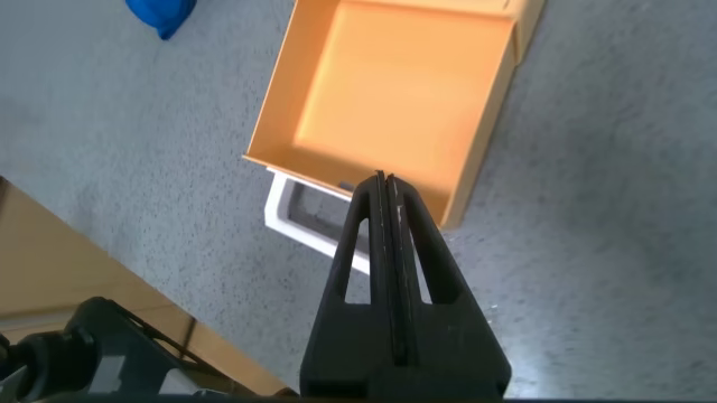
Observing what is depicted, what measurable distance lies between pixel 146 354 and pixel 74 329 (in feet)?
0.422

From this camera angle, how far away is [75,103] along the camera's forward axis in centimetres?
60.0

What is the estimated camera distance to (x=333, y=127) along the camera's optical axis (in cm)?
36.8

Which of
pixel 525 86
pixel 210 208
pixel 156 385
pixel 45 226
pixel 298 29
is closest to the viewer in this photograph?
pixel 525 86

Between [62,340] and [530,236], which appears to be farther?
[62,340]

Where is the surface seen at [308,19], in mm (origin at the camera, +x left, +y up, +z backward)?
(45, 176, -343)

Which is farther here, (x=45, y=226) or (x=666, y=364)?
(x=45, y=226)

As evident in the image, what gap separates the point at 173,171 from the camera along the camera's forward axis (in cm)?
47.5

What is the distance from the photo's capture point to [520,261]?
0.283 metres

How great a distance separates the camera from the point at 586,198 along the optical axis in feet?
0.882

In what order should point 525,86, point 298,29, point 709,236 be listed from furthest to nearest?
point 298,29
point 525,86
point 709,236

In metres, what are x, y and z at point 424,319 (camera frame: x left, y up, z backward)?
(-0.014, -0.023, -0.074)

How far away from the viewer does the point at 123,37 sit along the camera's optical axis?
0.560 metres

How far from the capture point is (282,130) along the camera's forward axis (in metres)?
0.364

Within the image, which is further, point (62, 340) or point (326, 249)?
point (62, 340)

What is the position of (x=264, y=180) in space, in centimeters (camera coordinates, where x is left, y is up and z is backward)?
(10.1, 2.8, -40.5)

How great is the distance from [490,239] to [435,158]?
3.26 inches

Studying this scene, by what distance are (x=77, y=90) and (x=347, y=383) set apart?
74.6cm

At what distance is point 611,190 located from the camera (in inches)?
10.33

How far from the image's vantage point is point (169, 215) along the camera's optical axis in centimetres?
46.7

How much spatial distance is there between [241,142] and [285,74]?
11.9 cm

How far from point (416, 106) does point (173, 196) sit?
1.086 ft

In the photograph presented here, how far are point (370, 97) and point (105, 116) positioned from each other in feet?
1.475
